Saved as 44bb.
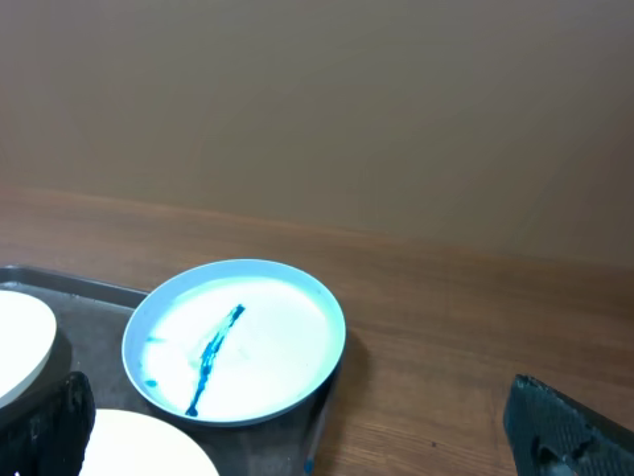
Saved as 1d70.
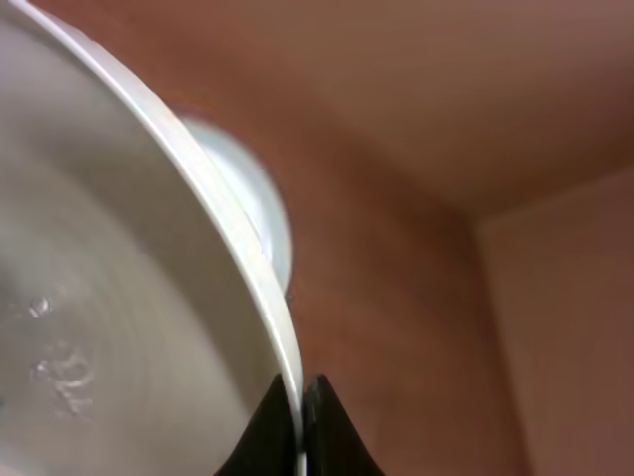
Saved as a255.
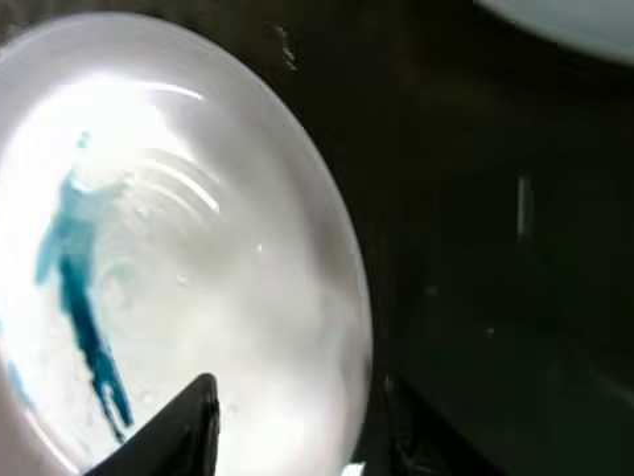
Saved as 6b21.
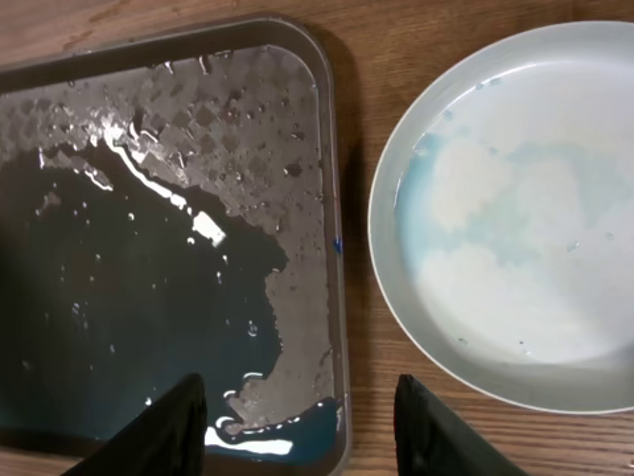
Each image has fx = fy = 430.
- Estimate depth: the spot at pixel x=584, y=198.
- 226 millimetres.
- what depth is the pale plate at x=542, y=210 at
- 231 millimetres.
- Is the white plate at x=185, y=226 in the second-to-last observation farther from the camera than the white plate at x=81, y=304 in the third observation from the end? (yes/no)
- Yes.
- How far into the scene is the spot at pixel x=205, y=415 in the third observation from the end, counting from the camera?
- 109 millimetres.
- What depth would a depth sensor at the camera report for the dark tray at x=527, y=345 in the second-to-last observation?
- 116 millimetres.
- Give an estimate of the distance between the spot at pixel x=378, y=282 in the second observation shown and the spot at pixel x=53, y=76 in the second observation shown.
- 509 millimetres.
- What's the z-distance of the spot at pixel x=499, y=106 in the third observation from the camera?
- 113 millimetres.
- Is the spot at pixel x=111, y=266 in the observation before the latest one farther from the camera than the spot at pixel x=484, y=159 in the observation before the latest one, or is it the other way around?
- The spot at pixel x=111, y=266 in the observation before the latest one.
